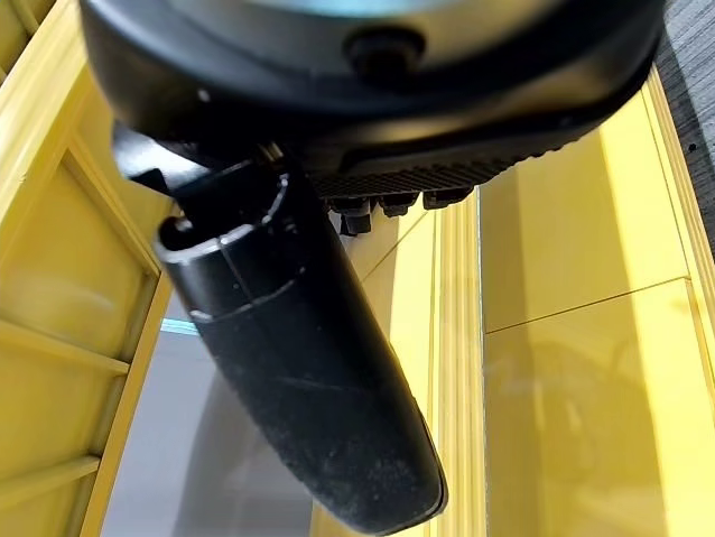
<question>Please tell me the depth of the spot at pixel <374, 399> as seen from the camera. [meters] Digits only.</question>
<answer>0.072</answer>
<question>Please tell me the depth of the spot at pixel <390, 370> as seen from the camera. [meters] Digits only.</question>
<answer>0.076</answer>
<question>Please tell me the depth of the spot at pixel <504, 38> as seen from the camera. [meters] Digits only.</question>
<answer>0.050</answer>
